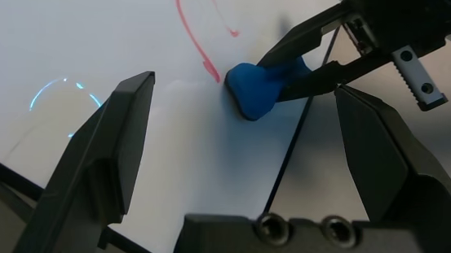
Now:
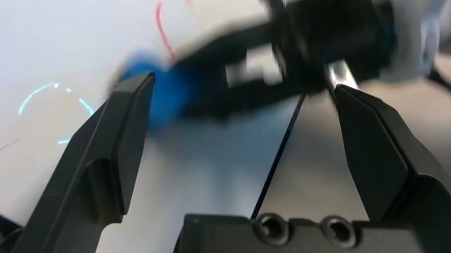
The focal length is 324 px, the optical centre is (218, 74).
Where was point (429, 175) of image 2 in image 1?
on the gripper
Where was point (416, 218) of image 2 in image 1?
on the gripper
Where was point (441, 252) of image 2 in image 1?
on the gripper
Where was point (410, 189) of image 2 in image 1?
on the gripper
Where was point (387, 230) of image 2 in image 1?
on the gripper
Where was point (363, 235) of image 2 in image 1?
on the gripper
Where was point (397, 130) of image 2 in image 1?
on the gripper
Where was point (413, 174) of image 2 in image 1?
on the gripper
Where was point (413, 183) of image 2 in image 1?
on the gripper
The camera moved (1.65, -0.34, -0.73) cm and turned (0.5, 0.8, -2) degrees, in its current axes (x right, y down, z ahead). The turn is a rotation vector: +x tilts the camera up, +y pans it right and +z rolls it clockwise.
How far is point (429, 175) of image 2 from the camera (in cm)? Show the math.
Match in image 1: it moves with the camera, so can't triangulate
Depth by eye ≈ 7.6 cm
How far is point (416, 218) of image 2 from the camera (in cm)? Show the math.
Match in image 1: it moves with the camera, so can't triangulate
Depth by eye ≈ 8.1 cm
